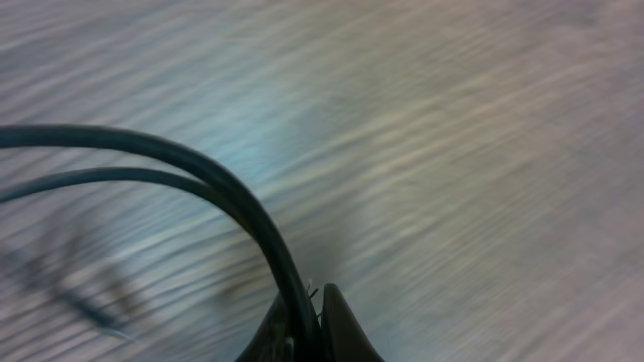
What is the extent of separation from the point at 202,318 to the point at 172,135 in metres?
0.10

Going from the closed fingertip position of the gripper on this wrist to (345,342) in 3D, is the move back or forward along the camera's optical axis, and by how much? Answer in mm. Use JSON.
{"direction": "back", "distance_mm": 33}

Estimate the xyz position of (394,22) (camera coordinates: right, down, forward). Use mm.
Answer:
(50, -103, 213)

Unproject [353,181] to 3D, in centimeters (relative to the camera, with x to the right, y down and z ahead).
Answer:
(2.1, 0.1, 19.7)

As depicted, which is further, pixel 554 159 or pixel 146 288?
pixel 554 159

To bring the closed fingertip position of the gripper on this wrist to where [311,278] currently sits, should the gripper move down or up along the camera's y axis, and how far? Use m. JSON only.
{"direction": "down", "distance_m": 0.022}

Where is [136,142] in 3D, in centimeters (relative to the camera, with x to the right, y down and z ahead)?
(-10.0, -2.0, 17.7)

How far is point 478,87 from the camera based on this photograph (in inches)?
8.62

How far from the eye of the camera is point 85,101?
0.574 feet

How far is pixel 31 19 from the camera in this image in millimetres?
174

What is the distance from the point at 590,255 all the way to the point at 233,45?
0.892 ft

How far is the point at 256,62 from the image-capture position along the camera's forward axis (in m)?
0.19

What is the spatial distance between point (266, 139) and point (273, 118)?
0.01 metres

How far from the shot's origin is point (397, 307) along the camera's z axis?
0.638ft

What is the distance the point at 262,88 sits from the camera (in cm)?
19.3

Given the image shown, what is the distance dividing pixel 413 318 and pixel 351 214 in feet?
0.24

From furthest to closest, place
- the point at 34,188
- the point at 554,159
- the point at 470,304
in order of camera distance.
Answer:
the point at 554,159, the point at 470,304, the point at 34,188

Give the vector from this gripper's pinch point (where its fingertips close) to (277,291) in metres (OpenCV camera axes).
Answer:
(-0.023, 0.028, 0.088)

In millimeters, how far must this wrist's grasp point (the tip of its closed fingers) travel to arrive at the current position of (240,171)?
109

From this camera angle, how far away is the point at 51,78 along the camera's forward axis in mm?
173

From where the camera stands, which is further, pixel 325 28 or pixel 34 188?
pixel 325 28

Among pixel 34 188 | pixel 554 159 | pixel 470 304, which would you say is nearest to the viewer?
pixel 34 188

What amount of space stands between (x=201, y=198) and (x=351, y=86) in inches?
4.39

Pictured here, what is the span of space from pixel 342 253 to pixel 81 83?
173 mm

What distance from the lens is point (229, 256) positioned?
0.592 feet

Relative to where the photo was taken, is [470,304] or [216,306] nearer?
[216,306]

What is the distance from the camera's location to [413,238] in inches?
7.88
